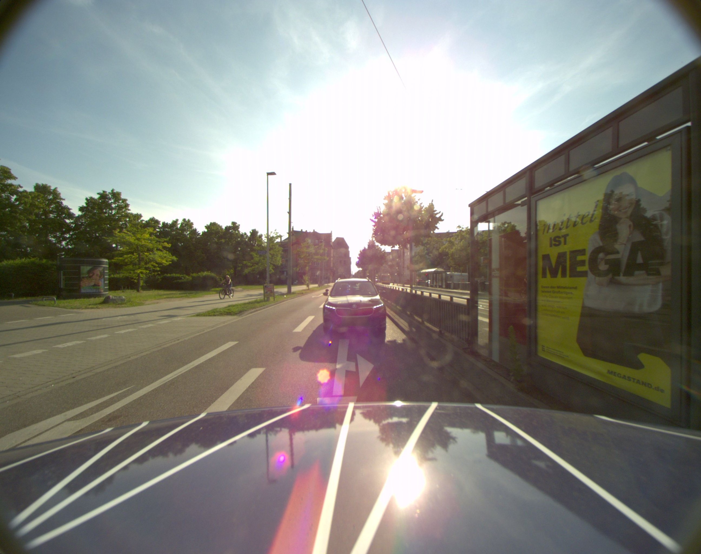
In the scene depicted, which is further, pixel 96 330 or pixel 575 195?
pixel 96 330

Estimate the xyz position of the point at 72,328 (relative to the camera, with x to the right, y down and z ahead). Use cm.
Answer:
(-884, 154, 779)

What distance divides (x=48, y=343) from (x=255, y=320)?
5340 mm

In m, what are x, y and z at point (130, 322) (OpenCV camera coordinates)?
(-8.12, 1.56, 9.02)

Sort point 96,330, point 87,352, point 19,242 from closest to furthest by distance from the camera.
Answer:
1. point 87,352
2. point 96,330
3. point 19,242

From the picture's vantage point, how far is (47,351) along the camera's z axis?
5.62 m

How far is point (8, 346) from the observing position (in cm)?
587

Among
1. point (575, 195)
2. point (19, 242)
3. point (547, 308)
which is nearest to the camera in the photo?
point (575, 195)

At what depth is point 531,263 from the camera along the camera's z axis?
2.75 m

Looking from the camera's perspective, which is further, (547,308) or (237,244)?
(237,244)

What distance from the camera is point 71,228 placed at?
111ft

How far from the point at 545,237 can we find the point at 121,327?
11.2 m

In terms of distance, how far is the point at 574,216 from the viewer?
7.35 ft

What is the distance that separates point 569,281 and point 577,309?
253mm

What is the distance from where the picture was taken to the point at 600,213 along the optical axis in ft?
6.67

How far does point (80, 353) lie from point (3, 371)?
1116mm

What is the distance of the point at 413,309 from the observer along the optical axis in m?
8.15

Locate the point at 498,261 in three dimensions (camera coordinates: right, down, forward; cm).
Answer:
(213, -26, 358)

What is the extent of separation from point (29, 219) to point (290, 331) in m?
44.4

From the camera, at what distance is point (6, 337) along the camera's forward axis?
6.60 meters

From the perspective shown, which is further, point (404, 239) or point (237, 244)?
point (237, 244)

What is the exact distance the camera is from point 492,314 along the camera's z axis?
3532 mm

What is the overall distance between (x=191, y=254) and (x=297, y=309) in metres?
39.9
